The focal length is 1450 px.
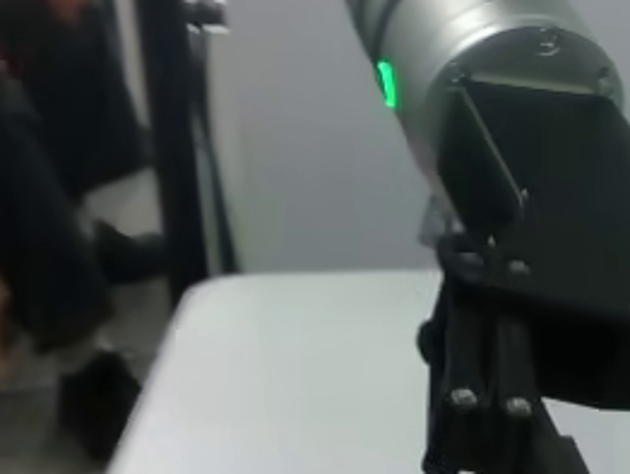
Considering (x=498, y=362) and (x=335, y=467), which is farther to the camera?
(x=335, y=467)

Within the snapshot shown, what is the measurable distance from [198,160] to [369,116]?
0.27 meters

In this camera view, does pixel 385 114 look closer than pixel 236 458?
No

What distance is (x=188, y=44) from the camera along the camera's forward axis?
1.06 metres

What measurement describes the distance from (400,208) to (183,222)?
0.29 meters

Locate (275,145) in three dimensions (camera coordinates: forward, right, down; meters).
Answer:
(0.872, -0.023, -0.054)

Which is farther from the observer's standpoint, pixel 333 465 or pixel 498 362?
pixel 333 465

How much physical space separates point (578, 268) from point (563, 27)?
100 mm

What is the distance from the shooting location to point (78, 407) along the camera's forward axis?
80.60 inches

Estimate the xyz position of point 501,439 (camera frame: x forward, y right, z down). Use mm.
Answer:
(281, 36, 39)

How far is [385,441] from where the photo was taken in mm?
563

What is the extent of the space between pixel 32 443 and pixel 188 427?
1520mm

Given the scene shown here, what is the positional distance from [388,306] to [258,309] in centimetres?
6.1

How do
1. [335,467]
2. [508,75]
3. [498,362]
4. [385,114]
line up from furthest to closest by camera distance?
[385,114], [335,467], [508,75], [498,362]

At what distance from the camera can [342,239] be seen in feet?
2.90

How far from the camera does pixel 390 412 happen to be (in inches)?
23.01

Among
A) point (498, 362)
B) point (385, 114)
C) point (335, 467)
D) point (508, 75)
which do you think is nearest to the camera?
point (498, 362)

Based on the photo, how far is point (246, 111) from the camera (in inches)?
34.28

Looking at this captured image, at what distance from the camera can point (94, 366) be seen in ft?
6.79

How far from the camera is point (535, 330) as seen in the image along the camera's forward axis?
0.31 m

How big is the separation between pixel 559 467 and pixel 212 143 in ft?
2.68

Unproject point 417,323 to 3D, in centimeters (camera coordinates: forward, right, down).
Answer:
(66.5, 4.6, 4.0)

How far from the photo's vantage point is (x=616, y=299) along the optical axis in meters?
0.30
